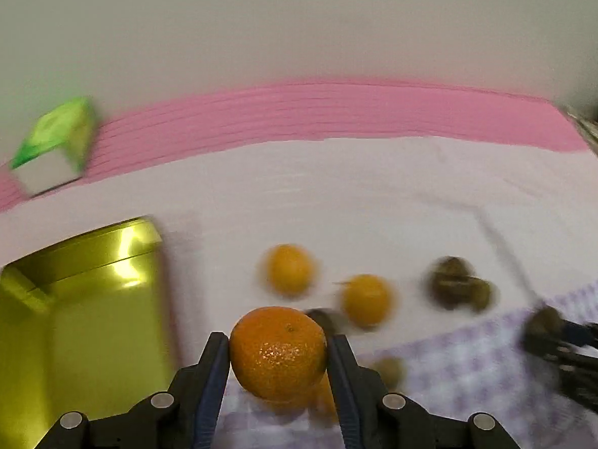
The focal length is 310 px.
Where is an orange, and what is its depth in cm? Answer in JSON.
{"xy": [276, 343], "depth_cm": 11.0}
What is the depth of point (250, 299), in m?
0.240
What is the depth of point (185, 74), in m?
0.373
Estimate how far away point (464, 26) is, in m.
0.326
